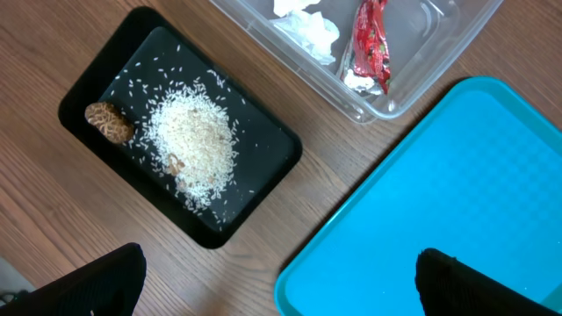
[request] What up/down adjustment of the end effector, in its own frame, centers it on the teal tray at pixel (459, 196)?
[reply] Down 13.8 cm.
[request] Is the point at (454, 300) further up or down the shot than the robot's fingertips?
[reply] Down.
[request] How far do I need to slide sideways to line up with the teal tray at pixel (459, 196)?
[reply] Right 23.6 cm.
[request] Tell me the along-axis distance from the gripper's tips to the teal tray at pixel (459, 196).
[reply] 24.7 cm.
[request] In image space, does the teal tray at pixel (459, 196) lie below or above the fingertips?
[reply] Above.
